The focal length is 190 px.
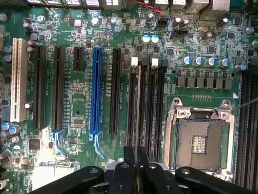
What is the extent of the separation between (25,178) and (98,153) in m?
0.092

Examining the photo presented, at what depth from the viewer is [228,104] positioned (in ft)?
0.712

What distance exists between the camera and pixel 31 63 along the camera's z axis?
0.662 ft

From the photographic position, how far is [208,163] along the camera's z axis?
0.217 metres

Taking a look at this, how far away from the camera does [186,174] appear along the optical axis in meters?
0.100

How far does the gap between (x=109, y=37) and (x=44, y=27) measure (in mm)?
71

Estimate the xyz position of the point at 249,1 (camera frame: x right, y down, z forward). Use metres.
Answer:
(0.129, -0.102, 0.207)

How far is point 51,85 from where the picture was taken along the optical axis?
8.08 inches

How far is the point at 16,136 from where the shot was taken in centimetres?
20.4

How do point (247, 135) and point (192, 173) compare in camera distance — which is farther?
point (247, 135)

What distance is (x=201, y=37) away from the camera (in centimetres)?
21.2

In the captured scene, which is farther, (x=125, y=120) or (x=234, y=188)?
(x=125, y=120)

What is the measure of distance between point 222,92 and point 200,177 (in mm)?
144

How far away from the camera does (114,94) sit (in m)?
0.206

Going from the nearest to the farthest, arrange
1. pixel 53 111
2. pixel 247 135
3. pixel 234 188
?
pixel 234 188 → pixel 53 111 → pixel 247 135

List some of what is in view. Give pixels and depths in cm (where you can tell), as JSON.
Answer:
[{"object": "ram", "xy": [138, 86]}, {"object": "empty processor socket", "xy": [200, 139], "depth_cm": 21.6}]

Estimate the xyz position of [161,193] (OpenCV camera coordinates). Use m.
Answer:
(0.014, 0.040, 0.081)

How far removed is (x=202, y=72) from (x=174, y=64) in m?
0.032
